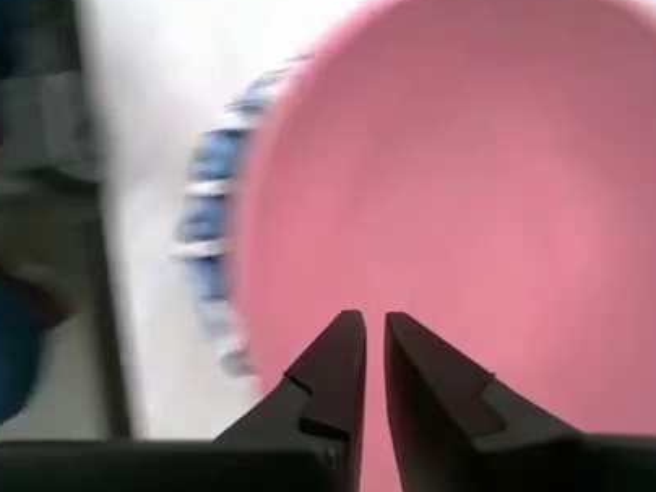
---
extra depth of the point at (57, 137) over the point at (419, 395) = 171 millimeters.
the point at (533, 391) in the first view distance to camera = 187 millimeters.
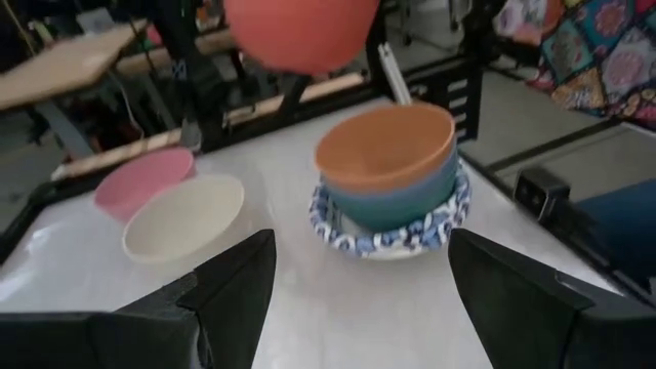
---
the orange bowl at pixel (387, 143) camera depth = 419 millimeters.
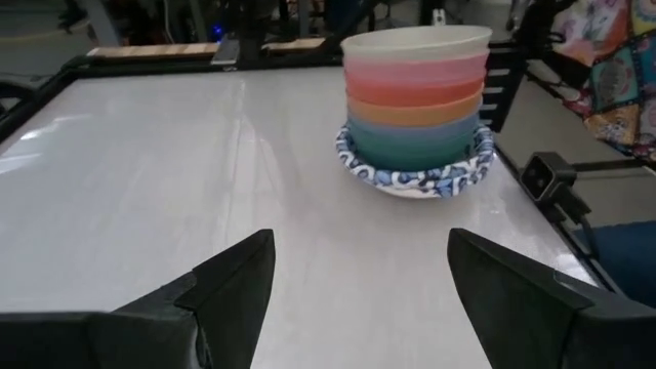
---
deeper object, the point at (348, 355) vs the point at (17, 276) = The point at (17, 276).
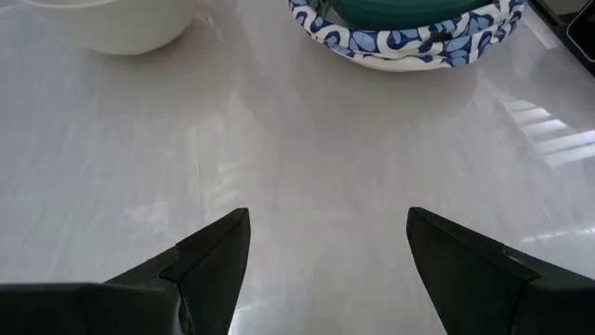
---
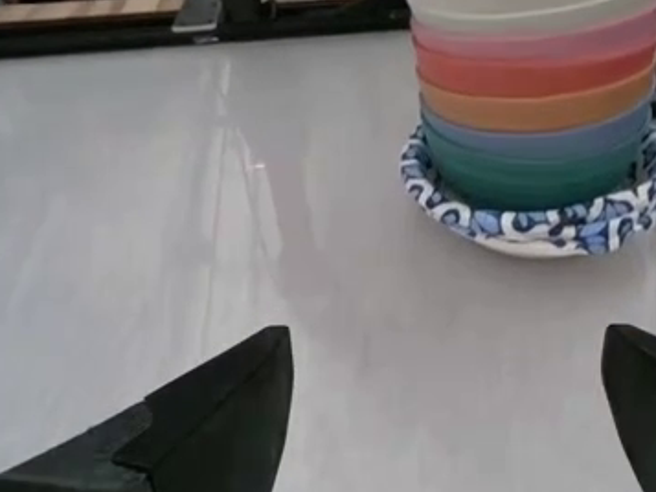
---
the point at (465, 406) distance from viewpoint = 322 millimeters.
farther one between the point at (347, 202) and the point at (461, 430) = The point at (347, 202).
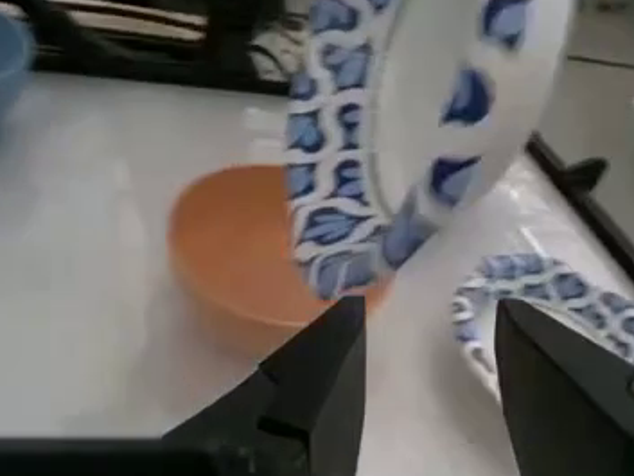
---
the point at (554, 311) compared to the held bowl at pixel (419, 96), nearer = The held bowl at pixel (419, 96).
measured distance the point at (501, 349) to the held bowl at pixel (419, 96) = 172 millimeters.
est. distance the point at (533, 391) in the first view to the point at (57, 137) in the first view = 231 millimeters.
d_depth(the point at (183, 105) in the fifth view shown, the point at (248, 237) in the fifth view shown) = 171 millimeters.
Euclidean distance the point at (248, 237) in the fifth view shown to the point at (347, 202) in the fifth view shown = 82 millimeters.
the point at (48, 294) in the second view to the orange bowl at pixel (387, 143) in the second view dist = 507 millimeters.
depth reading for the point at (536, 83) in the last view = 158 millimeters.
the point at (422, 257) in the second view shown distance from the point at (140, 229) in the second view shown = 350 millimeters.
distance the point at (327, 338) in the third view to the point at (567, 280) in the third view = 243 millimeters.
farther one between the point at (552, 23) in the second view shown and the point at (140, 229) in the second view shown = The point at (552, 23) in the second view shown.
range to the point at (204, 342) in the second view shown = 61 millimeters.
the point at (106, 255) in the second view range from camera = 498 millimeters.
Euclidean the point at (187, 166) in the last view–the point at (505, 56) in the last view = 420 millimeters.
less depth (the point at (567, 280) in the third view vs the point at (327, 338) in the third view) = The point at (567, 280) in the third view.
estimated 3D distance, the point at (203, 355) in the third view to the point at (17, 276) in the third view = 396 millimeters.
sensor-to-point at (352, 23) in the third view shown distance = 666 millimeters.
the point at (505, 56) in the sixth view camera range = 153 millimeters.
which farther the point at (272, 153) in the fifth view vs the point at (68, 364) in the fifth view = The point at (272, 153) in the fifth view.
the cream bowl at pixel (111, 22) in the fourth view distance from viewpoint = 230 millimeters.
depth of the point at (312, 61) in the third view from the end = 279 millimeters.
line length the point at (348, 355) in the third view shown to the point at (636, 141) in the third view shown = 2753 millimeters.
